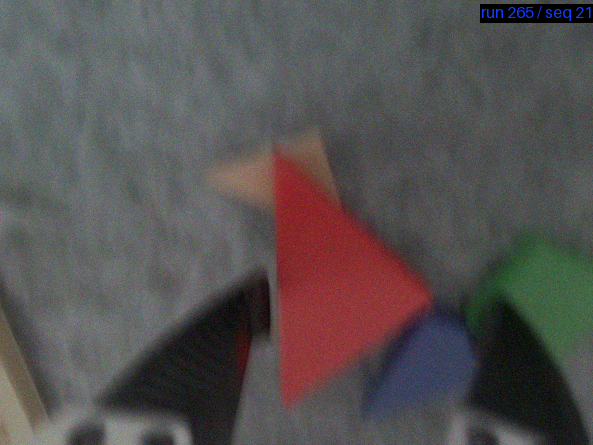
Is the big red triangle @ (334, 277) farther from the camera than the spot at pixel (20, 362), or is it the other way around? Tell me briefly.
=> The spot at pixel (20, 362) is farther.
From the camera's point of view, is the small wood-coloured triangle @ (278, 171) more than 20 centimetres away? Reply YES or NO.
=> NO.
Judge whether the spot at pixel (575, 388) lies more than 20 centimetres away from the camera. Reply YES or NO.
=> NO.
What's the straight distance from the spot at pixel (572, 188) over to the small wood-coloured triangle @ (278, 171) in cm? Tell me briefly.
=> I'd say 9 centimetres.
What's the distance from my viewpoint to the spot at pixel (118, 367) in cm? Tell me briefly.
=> Maybe 15 centimetres.
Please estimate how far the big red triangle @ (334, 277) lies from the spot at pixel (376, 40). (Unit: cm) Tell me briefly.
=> My estimate is 6 centimetres.
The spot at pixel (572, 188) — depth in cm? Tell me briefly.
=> 13 centimetres.
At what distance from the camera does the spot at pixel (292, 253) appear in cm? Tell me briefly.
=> It's roughly 11 centimetres from the lens.
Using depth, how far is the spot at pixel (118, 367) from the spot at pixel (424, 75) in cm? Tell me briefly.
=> Close to 14 centimetres.
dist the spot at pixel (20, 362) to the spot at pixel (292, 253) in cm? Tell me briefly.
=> Looks like 11 centimetres.
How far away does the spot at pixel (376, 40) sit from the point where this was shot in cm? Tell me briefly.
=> I'd estimate 11 centimetres.
